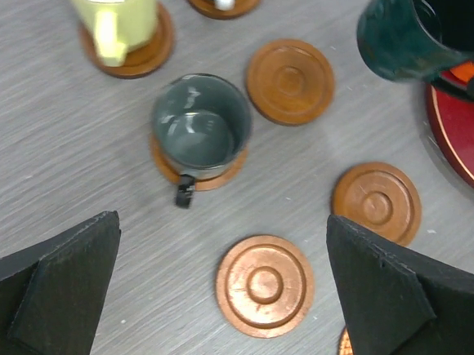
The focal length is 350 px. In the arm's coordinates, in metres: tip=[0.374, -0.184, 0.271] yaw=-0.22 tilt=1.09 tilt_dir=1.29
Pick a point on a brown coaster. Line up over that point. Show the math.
Brown coaster: at (265, 279)
Going straight down, the gripper lands at: (200, 241)
Offset right in the picture: about 0.072 m
Offset up in the picture: about -0.041 m
Picture right, in the arm's axes = (cos(yaw), sin(yaw)) = (cos(-0.22), sin(-0.22)) = (0.976, -0.218)
Picture up, in the arm's axes = (-sin(yaw), cos(yaw)) = (0.218, 0.976)
Move = offset right * picture right + offset up * picture up = 0.072 * (0.976, -0.218) + (-0.041) * (0.218, 0.976) = (0.061, -0.056) m
Goal = tip + move = (0.374, -0.184) + (0.061, -0.056) = (0.435, -0.240) m
Length of the move = sqrt(0.061^2 + (-0.056)^2) = 0.083 m
Already lined up (within 0.02 m)? 0.083 >= 0.02, so no
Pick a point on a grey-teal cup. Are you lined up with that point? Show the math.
Grey-teal cup: at (203, 116)
Going straight down, the gripper lands at: (200, 241)
Offset right in the picture: about 0.000 m
Offset up in the picture: about 0.137 m
Picture right, in the arm's axes = (cos(yaw), sin(yaw)) = (cos(-0.22), sin(-0.22)) = (0.976, -0.218)
Picture up, in the arm's axes = (-sin(yaw), cos(yaw)) = (0.218, 0.976)
Move = offset right * picture right + offset up * picture up = 0.000 * (0.976, -0.218) + 0.137 * (0.218, 0.976) = (0.030, 0.134) m
Goal = tip + move = (0.374, -0.184) + (0.030, 0.134) = (0.404, -0.050) m
Length of the move = sqrt(0.030^2 + 0.134^2) = 0.137 m
Lined up (within 0.02 m)? 0.137 >= 0.02, so no
